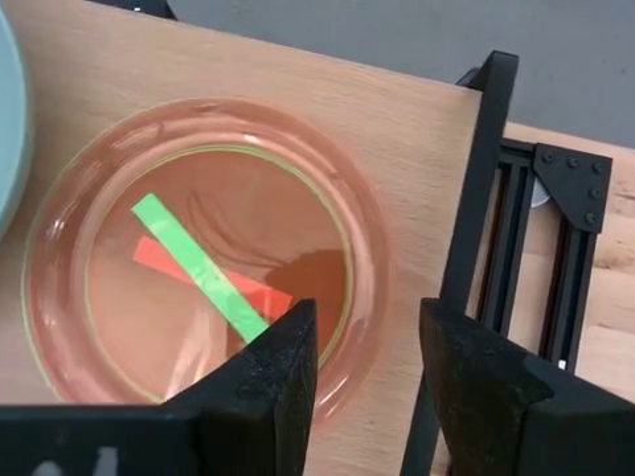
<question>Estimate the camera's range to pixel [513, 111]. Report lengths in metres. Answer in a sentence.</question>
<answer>The camera is 1.270m from pixel [513, 111].</answer>
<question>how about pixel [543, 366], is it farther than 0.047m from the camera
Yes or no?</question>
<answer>yes</answer>
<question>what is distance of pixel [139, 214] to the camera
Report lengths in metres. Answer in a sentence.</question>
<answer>It's roughly 0.198m from the lens.</answer>
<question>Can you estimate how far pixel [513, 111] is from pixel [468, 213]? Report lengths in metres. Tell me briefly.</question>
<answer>Close to 1.279m.</answer>
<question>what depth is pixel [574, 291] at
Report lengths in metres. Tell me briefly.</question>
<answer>About 0.326m from the camera.</answer>
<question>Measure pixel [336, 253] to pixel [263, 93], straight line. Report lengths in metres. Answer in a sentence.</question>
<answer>My estimate is 0.083m.</answer>
